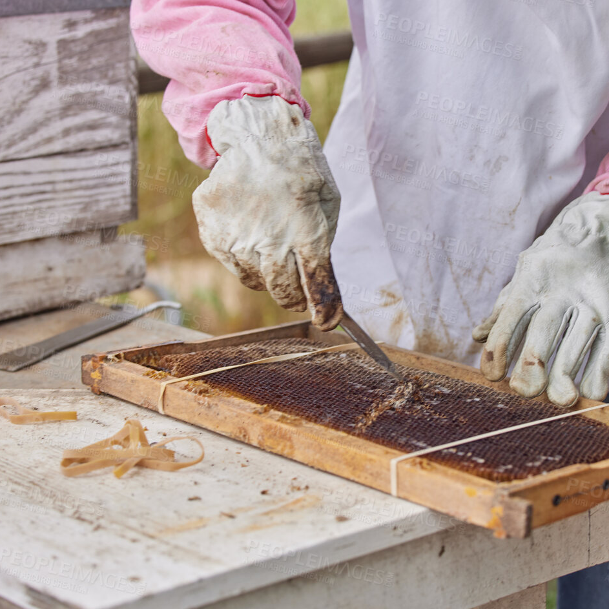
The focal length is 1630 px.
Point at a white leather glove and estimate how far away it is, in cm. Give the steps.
Location: (270, 204)
Opposite edges: (239, 99), (314, 325)
Size in pixels = √((314 − 239)² + (325 − 99)²) = 238 px
Real size ≈ 21.0 cm
Distance = focal length × real size ÷ size in pixels = 1630 × 21.0 ÷ 238 = 143.8 cm
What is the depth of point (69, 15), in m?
1.667
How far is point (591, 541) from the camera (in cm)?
131.4
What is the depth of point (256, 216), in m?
1.429
